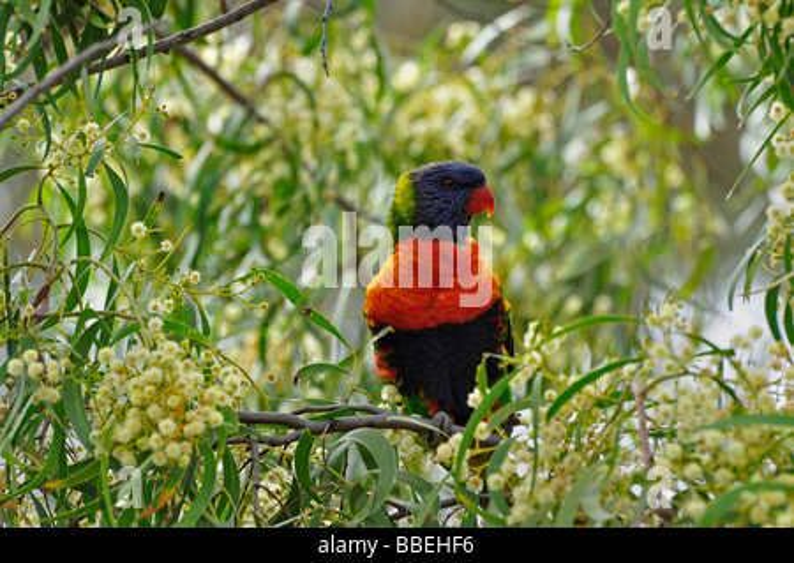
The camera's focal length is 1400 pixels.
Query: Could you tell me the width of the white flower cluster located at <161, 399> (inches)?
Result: Somewhere near 3.3 inches.
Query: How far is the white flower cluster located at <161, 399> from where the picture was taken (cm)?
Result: Approximately 81.7 centimetres.
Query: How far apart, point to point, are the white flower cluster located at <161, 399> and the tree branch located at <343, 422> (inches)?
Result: My estimate is 5.8 inches.
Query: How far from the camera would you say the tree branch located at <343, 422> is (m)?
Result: 0.919 metres from the camera.
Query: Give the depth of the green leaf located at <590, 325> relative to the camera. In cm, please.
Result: Depth: 79.9 centimetres.
